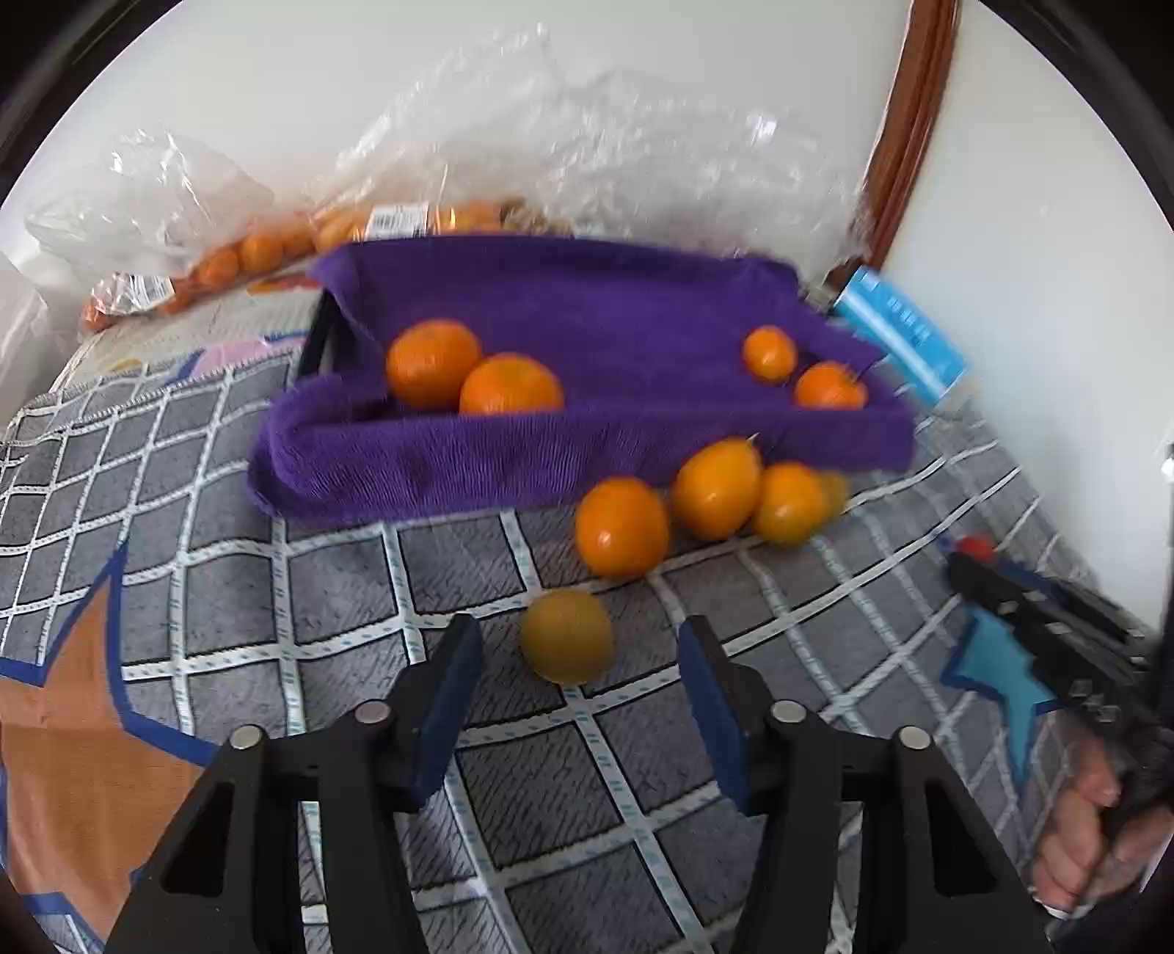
(1) From the purple towel near <637, 329>, in which camera directions and by how much does the yellow fruit near <569, 641> lie? Left/right, up/down, forward/back please. A rough figure will do.
Solution: left 0.04 m, then down 0.15 m, then back 0.15 m
(2) Is the yellow fruit near <569, 641> narrow enough relative to a 0.01 m gripper opening? Answer yes or no.
Solution: no
